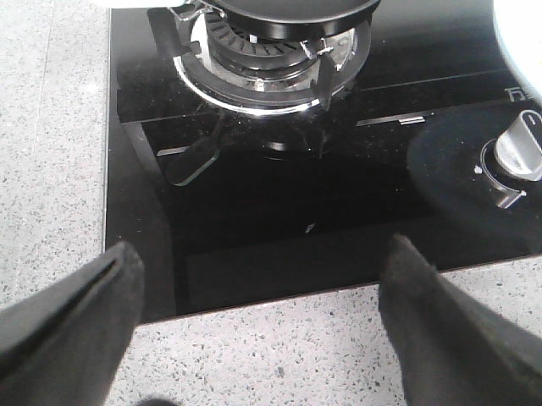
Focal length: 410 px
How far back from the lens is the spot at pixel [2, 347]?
0.062 m
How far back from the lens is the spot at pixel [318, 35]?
0.299 m
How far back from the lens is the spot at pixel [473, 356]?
0.074 m
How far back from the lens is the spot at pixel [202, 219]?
0.305 m
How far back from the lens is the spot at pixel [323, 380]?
0.253 m
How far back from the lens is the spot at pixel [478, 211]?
0.305 m
